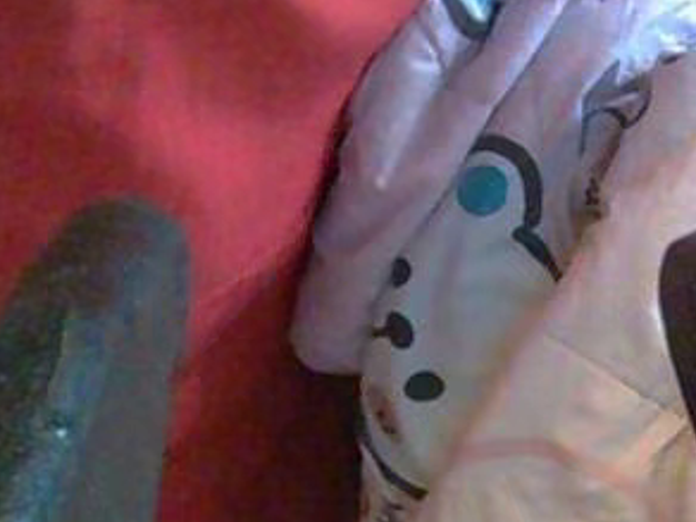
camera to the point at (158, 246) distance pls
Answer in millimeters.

The point at (158, 246) sits 93 millimeters from the camera.

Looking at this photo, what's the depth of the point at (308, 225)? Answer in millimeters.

The point at (308, 225) lies at roughly 493 millimeters from the camera.

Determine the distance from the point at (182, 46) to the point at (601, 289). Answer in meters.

In the real scene, the point at (182, 46) and the point at (601, 289) are separated by 0.232 meters, point to point.

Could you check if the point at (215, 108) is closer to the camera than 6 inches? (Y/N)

N

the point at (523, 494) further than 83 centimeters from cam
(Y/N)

N

